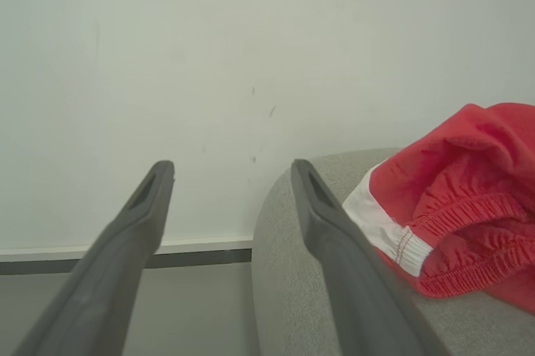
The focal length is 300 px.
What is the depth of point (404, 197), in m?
0.209
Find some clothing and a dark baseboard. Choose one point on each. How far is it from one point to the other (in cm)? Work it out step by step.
Clothing: at (492, 209), depth ≈ 17.6 cm
Dark baseboard: at (225, 257), depth ≈ 63.0 cm
Offset in the image plane ≈ 25.9 cm
Depth offset = 63.0 - 17.6 = 45.4 cm
Distance = √(offset in the image plane² + depth offset²) = √(25.9² + 45.4²) = 52.3 cm
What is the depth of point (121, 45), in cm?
44.0
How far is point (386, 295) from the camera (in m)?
0.063
